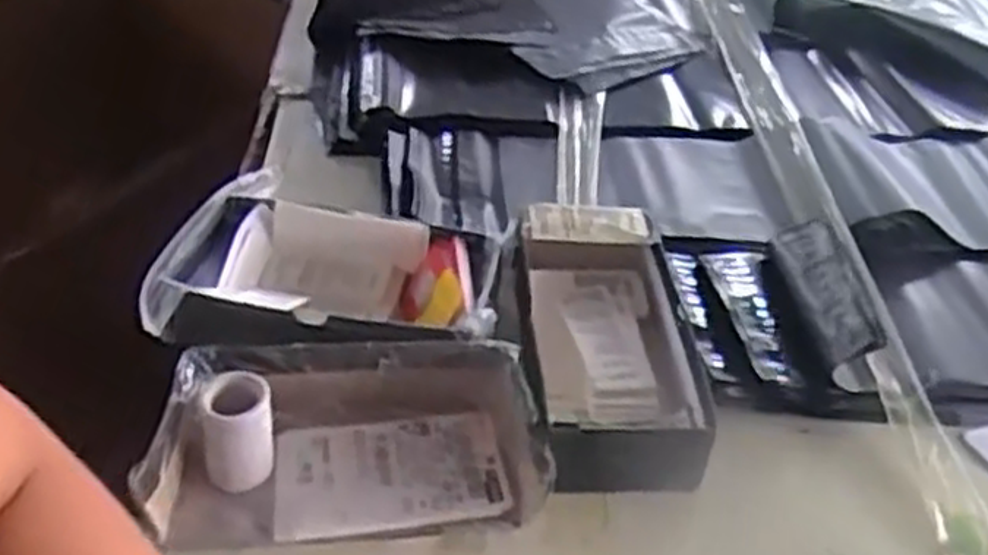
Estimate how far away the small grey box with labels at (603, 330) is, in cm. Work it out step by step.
Endpoints: (572, 205), (646, 490)
True size ≈ 20.5 cm
Size in pixels = √((646 − 572)² + (490 − 205)²) = 294 px
Focal length ≈ 1020 px
Distance from the camera = focal length × true size / size in pixels = 1020 × 20.5 / 294 = 71.1 cm
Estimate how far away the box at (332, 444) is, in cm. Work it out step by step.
Endpoints: (127, 478), (555, 465)
True size ≈ 26.3 cm
Size in pixels = √((555 − 127)² + (478 − 465)²) = 428 px
Distance from the camera = focal length × true size / size in pixels = 1020 × 26.3 / 428 = 62.7 cm
